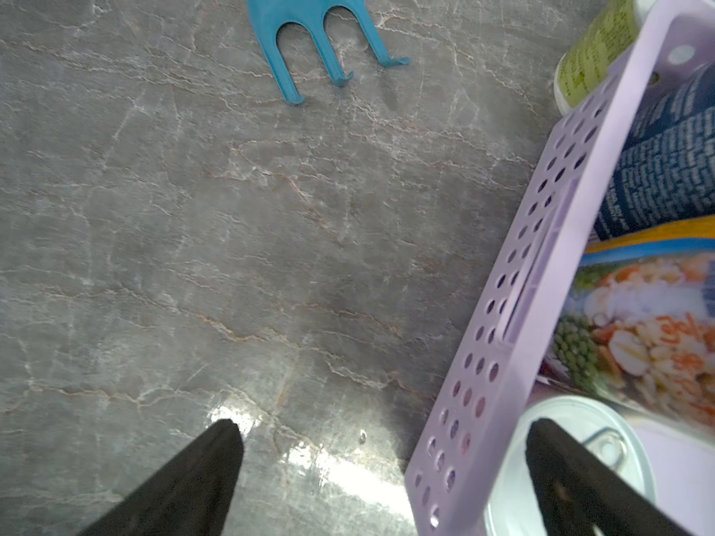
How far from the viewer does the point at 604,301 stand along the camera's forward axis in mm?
103

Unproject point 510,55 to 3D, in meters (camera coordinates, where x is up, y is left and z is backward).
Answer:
(0.139, -0.107, -0.201)

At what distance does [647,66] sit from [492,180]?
3.42 inches

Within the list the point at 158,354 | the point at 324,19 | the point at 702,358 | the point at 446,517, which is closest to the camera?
the point at 702,358

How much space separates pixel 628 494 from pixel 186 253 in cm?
20.0

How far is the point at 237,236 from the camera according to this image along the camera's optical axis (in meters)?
0.18

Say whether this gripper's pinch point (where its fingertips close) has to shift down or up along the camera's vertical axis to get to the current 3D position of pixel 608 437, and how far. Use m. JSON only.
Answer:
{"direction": "down", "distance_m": 0.018}

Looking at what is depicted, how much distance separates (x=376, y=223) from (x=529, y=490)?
141 mm

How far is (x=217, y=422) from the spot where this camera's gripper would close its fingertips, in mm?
53

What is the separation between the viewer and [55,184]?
17.8 cm

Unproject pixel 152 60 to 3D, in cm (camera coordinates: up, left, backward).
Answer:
(11.6, 12.1, -18.7)

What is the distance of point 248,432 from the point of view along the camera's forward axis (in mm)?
171

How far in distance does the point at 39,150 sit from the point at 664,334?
0.961 feet

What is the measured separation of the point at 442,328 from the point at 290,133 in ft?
0.48

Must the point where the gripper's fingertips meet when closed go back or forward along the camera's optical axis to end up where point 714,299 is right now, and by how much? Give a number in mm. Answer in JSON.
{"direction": "back", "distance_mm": 25}

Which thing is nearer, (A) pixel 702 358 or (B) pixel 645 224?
(A) pixel 702 358

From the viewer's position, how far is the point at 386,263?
0.601 ft

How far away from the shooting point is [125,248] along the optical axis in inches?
6.94

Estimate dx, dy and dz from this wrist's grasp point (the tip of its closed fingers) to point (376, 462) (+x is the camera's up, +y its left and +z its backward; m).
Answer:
(-0.055, -0.004, -0.077)

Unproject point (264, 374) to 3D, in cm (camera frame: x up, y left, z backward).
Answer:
(-5.6, 5.1, -17.4)

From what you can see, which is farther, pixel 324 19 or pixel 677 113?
pixel 324 19

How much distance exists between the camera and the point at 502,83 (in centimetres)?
19.9

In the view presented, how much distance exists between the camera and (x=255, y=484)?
0.17 meters

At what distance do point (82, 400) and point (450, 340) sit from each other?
0.20 m

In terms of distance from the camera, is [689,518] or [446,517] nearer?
[446,517]

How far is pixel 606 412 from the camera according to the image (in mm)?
120

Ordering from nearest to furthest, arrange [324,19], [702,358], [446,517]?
[702,358] → [446,517] → [324,19]
